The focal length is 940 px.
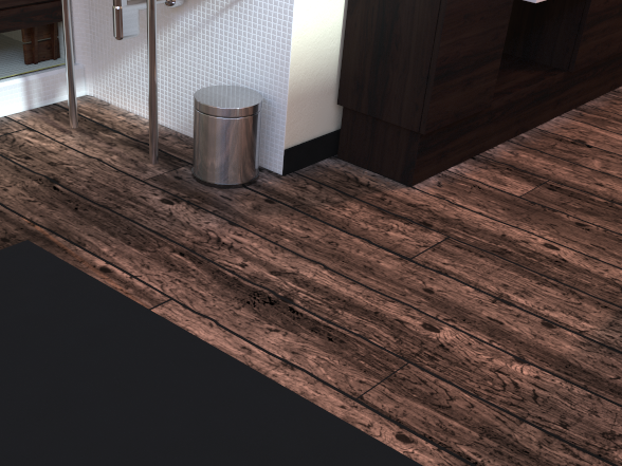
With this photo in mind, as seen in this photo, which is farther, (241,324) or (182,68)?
(182,68)

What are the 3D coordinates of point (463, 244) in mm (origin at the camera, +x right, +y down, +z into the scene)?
(458, 35, 2809)

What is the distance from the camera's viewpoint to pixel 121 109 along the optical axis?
3587 millimetres

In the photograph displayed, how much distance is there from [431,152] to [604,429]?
4.29ft

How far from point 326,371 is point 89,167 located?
1302 mm

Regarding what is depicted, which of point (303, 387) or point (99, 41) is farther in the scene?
point (99, 41)

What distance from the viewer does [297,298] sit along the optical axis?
2.47m

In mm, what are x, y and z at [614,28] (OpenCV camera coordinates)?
(1240, -838, 3861)

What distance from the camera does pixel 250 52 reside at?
3.04 meters

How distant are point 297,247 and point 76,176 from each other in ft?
2.67

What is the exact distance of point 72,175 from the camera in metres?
3.04

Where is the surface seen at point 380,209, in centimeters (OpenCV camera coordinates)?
(22, -7, 298)

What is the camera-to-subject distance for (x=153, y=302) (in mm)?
2407

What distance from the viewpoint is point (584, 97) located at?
3995 mm

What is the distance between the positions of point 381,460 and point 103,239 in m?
2.02

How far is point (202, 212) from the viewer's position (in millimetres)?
2871

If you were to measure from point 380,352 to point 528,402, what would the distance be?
0.37m

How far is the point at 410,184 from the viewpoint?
10.3 ft

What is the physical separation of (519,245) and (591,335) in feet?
1.57

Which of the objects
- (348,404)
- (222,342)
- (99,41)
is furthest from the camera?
(99,41)

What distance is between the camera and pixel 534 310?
2.51 meters

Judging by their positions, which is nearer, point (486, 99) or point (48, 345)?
point (48, 345)

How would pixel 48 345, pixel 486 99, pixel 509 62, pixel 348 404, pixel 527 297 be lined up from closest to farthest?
1. pixel 48 345
2. pixel 348 404
3. pixel 527 297
4. pixel 486 99
5. pixel 509 62
